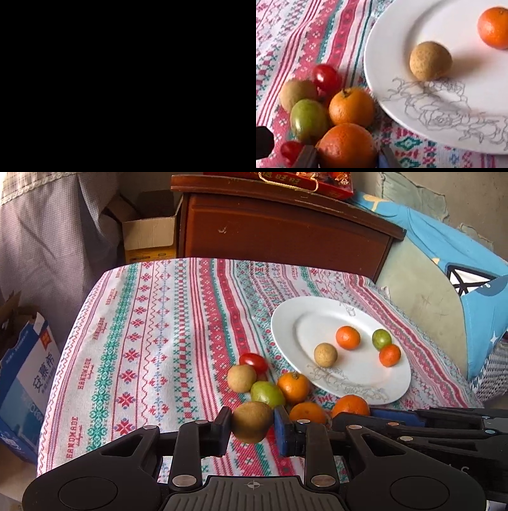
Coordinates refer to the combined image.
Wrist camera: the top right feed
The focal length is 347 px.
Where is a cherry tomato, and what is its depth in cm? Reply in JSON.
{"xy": [327, 77], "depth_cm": 25.9}
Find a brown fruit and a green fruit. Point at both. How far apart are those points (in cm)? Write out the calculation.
Brown fruit: at (430, 61), depth ≈ 22.0 cm
Green fruit: at (309, 120), depth ≈ 22.4 cm
Offset across the image ≈ 8.8 cm
Depth offset = 22.4 - 22.0 = 0.4 cm
Total distance = √(offset across the image² + depth offset²) = √(8.8² + 0.4²) = 8.8 cm
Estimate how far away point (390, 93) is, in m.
0.228
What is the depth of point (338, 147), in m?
0.141
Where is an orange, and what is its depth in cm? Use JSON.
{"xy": [347, 154], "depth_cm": 13.9}
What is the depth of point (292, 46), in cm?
32.3
